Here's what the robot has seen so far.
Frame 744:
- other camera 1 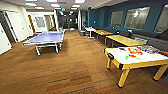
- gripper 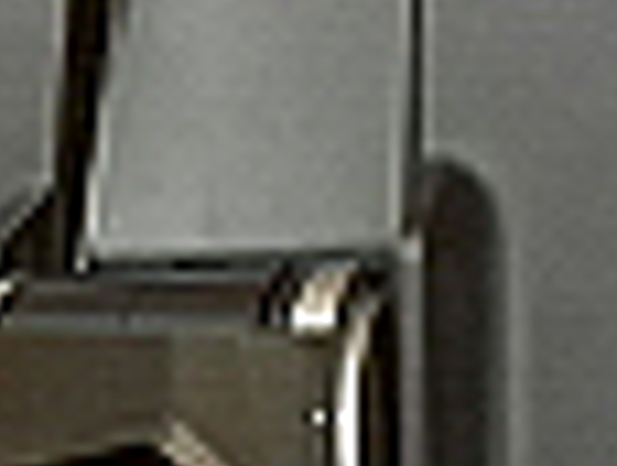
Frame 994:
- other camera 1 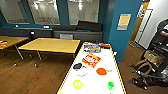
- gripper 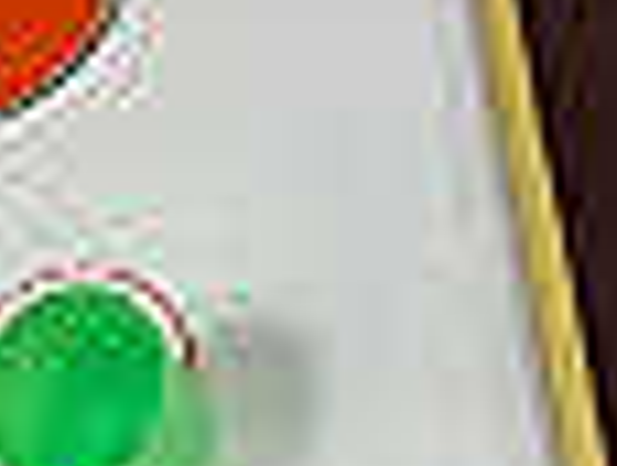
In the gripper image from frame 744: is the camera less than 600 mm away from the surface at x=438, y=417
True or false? true
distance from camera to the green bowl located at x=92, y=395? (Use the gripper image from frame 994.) 410 mm
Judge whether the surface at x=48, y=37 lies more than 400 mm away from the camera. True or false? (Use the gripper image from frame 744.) true
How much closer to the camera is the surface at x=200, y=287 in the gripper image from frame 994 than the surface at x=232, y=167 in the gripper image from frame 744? 66 mm
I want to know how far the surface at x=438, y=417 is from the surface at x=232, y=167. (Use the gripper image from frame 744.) 179 mm
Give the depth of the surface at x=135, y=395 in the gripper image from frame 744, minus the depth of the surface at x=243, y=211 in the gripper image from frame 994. -203 mm
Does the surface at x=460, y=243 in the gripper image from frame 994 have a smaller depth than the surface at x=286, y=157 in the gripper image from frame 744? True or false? true
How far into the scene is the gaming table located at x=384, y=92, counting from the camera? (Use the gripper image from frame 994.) 441 mm
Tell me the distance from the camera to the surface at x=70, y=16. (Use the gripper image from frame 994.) 494 mm
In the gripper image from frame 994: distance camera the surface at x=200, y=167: 454 mm
